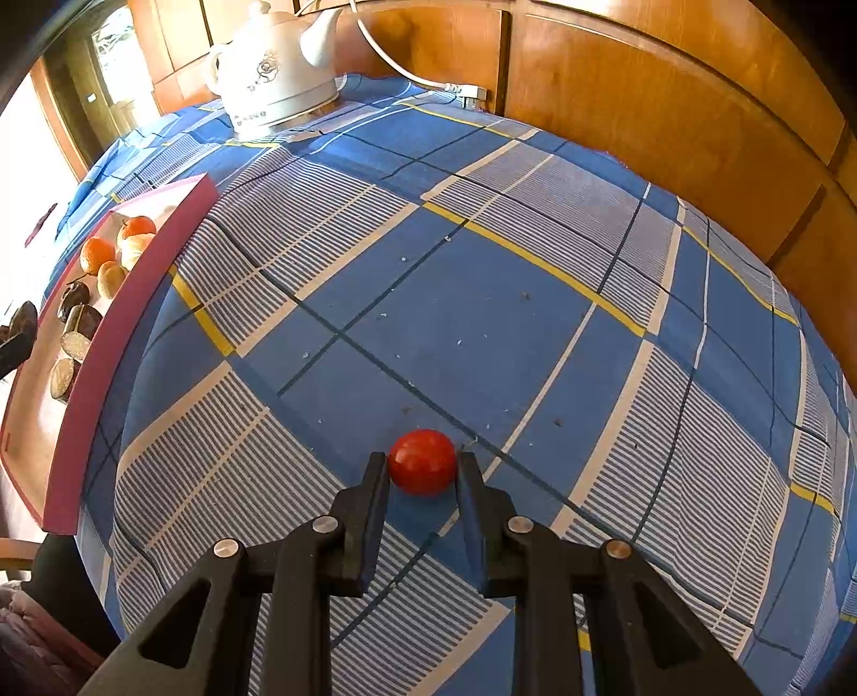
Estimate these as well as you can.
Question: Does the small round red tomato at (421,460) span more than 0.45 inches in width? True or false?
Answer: true

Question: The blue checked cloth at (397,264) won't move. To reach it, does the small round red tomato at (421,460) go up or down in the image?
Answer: up

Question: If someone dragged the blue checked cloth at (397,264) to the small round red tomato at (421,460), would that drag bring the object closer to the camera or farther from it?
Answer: closer

